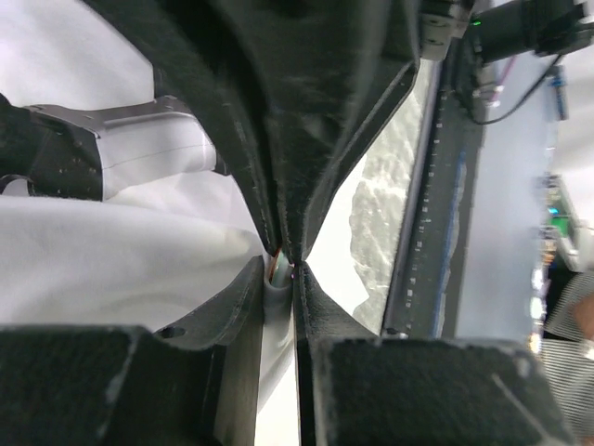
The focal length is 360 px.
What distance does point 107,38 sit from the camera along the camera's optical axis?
0.542ft

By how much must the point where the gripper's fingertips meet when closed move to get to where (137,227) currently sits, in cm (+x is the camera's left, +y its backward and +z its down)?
(6.3, -0.8, -1.7)

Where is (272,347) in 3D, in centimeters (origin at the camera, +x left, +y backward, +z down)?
(1.0, -15.0, 5.1)

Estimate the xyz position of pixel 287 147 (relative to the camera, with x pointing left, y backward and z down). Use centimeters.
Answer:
(0.2, -7.7, -1.7)

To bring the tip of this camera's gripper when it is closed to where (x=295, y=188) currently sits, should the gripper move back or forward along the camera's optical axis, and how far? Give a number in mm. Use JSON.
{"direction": "back", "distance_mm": 57}

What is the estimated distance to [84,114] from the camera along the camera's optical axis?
0.519 ft

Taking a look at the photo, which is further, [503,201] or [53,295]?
[503,201]

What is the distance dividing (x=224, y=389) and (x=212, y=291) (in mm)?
123

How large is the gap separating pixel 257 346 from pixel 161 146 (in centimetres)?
11.9

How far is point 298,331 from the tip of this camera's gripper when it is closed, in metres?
0.070

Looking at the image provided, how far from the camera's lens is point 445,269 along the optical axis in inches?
16.12

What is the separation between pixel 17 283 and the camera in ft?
0.443

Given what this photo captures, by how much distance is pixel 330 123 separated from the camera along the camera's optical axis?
67 millimetres

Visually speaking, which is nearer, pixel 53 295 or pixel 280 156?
pixel 280 156

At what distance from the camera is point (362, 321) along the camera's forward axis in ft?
1.003

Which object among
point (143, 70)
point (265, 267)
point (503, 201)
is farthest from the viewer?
point (503, 201)

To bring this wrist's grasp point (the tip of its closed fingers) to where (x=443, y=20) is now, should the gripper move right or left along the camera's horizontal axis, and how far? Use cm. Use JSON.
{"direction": "right", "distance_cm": 4.0}

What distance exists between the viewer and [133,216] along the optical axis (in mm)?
158

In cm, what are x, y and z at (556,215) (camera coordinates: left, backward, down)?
(-60.6, -83.5, -2.4)

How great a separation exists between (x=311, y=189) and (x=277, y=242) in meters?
0.040

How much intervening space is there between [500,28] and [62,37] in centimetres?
47.3

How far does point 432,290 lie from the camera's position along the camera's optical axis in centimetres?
39.2

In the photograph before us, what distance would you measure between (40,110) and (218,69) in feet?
0.402

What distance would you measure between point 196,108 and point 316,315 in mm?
56

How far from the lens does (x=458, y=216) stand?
1.432 feet

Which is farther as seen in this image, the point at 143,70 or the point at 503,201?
the point at 503,201

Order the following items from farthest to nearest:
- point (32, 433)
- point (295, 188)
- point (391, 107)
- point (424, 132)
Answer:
point (424, 132), point (391, 107), point (295, 188), point (32, 433)
